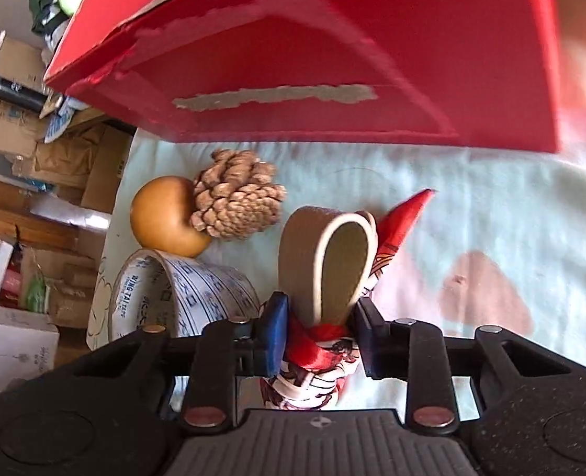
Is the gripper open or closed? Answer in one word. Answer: Closed
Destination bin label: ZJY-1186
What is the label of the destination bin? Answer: ZJY-1186
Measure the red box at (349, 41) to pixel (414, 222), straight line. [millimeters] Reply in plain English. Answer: It comes to 96 mm.
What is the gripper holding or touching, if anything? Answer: A red and white item with a tan loop
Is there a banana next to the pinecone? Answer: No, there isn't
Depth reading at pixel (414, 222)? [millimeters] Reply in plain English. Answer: About 176 mm from the camera.
